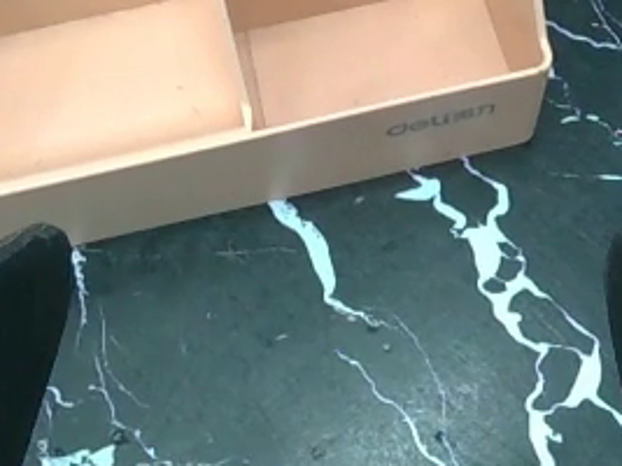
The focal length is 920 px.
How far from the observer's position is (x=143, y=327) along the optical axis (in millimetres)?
267

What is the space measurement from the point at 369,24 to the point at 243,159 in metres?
0.07

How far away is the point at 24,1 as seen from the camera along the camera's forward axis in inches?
10.10

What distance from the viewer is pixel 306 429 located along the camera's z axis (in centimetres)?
25.2

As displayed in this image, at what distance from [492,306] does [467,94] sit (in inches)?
2.39

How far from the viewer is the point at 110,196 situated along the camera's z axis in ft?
0.84

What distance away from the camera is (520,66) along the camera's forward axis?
0.26 metres

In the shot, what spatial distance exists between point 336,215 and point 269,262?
0.02 meters

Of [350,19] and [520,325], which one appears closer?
[520,325]

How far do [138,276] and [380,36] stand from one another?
10.4cm

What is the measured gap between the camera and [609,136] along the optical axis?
0.27m

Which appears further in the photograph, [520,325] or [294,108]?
[294,108]

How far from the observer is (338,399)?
0.832ft

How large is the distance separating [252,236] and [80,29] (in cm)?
7.8

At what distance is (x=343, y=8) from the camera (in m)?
0.29

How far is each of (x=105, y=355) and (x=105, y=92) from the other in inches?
2.90

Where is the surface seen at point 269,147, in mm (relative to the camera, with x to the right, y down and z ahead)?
(-11, -23, 248)

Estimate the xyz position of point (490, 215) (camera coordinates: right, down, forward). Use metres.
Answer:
(0.053, -0.005, 0.268)

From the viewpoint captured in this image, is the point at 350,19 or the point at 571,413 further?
the point at 350,19

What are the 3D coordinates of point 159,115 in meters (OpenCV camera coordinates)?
(-0.042, -0.033, 0.259)

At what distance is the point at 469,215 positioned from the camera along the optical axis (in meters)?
0.27
